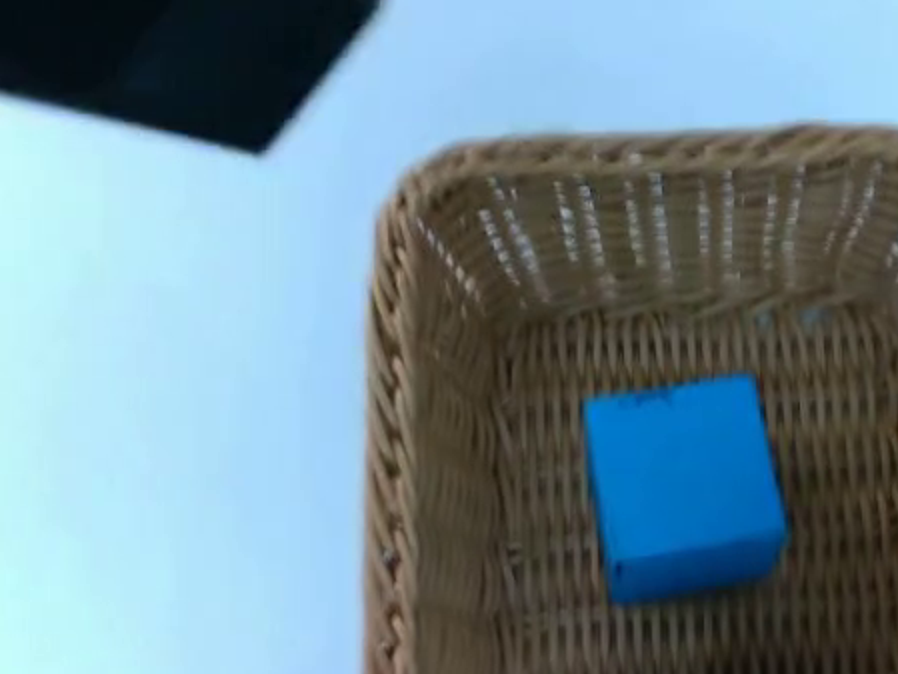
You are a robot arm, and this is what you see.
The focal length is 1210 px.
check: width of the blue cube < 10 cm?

Yep.

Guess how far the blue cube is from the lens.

Approximately 33.7 cm.

